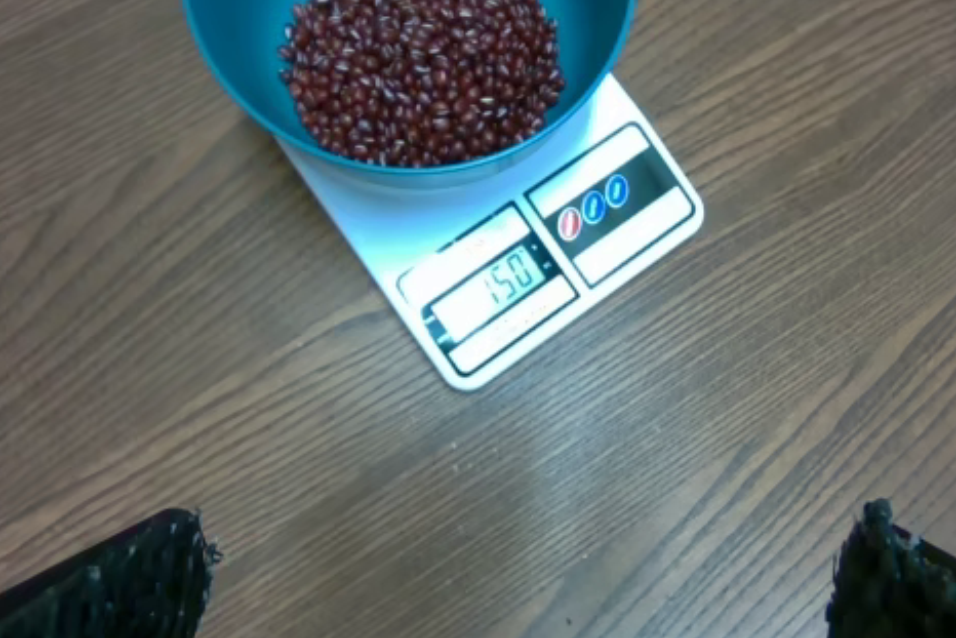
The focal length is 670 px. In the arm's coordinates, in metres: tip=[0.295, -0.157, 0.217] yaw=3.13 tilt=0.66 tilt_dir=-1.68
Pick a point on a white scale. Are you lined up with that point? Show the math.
White scale: at (497, 253)
Going straight down, the gripper lands at: (496, 478)
Offset right in the image: about -0.001 m
Offset up in the image: about 0.104 m
Image right, in the arm's axes = (cos(yaw), sin(yaw)) = (cos(3.13), sin(3.13)) = (-1.000, 0.012)
Image up, in the arm's axes = (-sin(yaw), cos(yaw)) = (-0.012, -1.000)
Move = offset right * image right + offset up * image up = -0.001 * (-1.000, 0.012) + 0.104 * (-0.012, -1.000) = (0.000, -0.104) m
New position = tip + move = (0.295, -0.157) + (0.000, -0.104) = (0.295, -0.261) m
Distance to move = sqrt(0.000^2 + (-0.104)^2) = 0.104 m
Lined up (within 0.02 m)? 0.104 >= 0.02, so no
